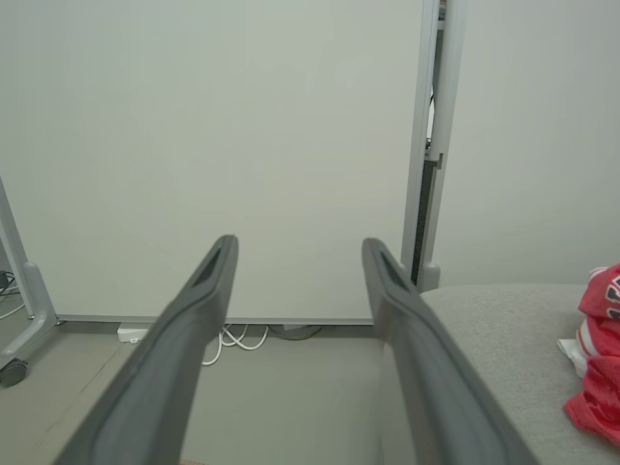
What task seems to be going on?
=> Perhaps picking up or handling cloth
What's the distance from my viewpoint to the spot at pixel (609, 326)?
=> 27.2 cm
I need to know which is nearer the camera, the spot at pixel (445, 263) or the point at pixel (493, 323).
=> the point at pixel (493, 323)
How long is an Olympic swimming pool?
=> 50 meters
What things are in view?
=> Two gray gripper fingers, white panels with metal frames, a caster wheel, cables on the floor, and red and white fabric on a gray surface are in view.
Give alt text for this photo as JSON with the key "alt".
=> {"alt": "Two gray gripper fingers in front of white panels, with crumpled red and white fabric on a gray surface at the right"}
